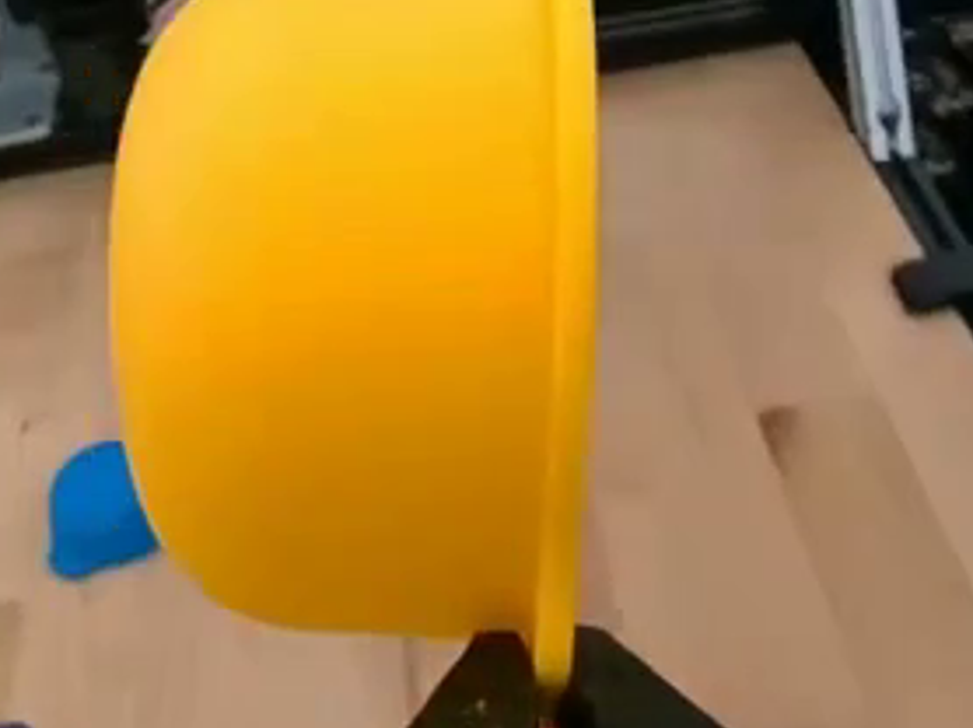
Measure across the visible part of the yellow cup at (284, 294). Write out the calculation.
Physical size ≈ 4.1 cm
Edge pixels: (110, 294), (593, 294)
Size in pixels = 593 - 110 = 483 px
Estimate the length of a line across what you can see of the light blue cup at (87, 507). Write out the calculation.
Physical size ≈ 4.6 cm
Edge pixels: (70, 456), (108, 569)
Size in pixels = √((108 - 70)² + (569 - 456)²) = 119 px
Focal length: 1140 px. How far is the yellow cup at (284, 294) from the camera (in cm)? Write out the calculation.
Depth = focal length · physical size / size in pixels = 1140 · 4.1 / 483 = 9.7 cm
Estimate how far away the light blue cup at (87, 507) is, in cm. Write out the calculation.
Depth = focal length · physical size / size in pixels = 1140 · 4.6 / 119 = 44.1 cm
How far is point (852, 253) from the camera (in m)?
0.479
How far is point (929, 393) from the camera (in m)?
0.423
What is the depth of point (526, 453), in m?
0.094
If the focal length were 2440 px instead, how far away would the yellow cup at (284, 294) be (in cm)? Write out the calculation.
Depth = focal length · physical size / size in pixels = 2440 · 4.1 / 483 = 20.7 cm
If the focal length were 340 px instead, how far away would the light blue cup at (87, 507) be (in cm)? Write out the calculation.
Depth = focal length · physical size / size in pixels = 340 · 4.6 / 119 = 13.1 cm
